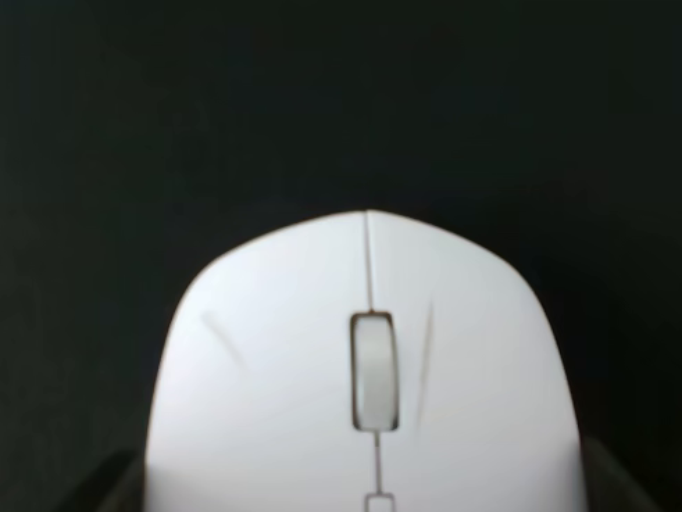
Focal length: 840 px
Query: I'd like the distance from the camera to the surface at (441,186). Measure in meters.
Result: 0.150 m.
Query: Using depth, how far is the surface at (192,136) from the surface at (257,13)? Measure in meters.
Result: Just about 0.025 m.
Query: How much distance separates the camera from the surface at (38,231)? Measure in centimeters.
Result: About 15.8 cm.
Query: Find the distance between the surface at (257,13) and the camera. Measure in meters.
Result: Its depth is about 0.152 m.
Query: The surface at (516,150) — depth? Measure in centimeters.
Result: Somewhere near 14.9 cm.
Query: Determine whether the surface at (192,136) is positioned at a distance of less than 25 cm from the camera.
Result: Yes
